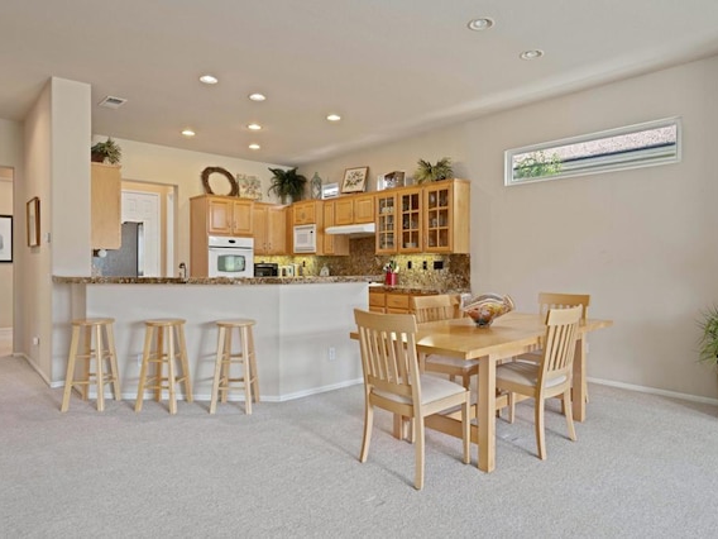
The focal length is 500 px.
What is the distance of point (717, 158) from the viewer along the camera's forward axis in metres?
4.02

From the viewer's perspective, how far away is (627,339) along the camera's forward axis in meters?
4.52

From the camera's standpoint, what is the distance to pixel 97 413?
12.3 feet

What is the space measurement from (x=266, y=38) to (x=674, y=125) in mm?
3452

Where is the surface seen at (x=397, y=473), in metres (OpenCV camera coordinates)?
(0.21, 1.09, 2.68)

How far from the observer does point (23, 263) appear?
5.80m

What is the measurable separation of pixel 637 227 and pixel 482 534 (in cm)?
341

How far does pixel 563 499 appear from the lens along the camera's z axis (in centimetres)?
239

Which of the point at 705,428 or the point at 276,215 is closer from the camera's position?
the point at 705,428

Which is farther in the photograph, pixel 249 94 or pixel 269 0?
pixel 249 94

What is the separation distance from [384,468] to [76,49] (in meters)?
3.81

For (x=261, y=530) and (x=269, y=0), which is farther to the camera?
(x=269, y=0)

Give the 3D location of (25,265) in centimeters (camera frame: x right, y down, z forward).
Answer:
(-377, -5, 567)

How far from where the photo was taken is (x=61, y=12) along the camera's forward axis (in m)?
3.29

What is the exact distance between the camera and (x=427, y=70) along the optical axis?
430 cm

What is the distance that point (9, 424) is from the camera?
3.50 m

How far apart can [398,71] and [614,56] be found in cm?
173

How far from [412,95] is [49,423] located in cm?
415

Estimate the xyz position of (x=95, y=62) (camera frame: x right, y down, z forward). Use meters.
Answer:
(-2.17, -1.70, 4.12)

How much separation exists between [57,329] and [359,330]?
130 inches

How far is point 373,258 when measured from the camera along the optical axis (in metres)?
7.25

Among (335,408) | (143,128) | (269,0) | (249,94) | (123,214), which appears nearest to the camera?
(269,0)

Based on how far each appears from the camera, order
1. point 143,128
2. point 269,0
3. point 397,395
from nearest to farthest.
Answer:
point 397,395 → point 269,0 → point 143,128
